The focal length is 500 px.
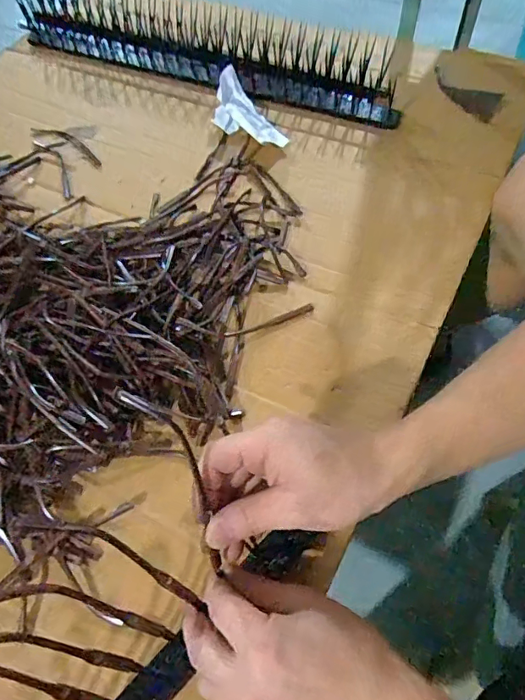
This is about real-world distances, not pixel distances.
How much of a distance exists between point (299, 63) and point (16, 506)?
65.4cm

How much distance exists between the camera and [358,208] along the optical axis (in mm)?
584

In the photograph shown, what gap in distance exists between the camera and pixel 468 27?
1708 mm

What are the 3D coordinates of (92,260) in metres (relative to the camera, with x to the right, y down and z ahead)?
(-0.174, -0.091, 0.510)

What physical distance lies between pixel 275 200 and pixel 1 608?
468 mm

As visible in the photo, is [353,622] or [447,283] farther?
[447,283]

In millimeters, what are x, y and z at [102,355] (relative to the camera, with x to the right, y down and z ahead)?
(-138, 5, 432)

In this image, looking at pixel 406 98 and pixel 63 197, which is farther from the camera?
pixel 406 98

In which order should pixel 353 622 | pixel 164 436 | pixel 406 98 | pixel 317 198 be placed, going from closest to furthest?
pixel 353 622 < pixel 164 436 < pixel 317 198 < pixel 406 98

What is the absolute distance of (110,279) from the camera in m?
0.50

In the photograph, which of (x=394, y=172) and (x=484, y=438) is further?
(x=394, y=172)

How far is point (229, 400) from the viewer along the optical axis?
446 millimetres

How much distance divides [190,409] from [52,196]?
0.34 metres

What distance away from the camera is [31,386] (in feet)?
1.36

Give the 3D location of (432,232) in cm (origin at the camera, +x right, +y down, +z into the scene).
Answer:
(19.2, -13.2, 56.3)

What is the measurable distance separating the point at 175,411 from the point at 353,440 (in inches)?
6.76

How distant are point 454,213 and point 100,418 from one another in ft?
1.47

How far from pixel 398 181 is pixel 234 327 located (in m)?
0.29

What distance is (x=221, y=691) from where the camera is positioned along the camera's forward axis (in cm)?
28.5

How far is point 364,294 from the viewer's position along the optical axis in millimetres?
511

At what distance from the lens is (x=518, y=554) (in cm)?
45.4

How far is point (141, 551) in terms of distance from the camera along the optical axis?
0.39 meters

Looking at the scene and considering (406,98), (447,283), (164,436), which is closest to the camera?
(164,436)
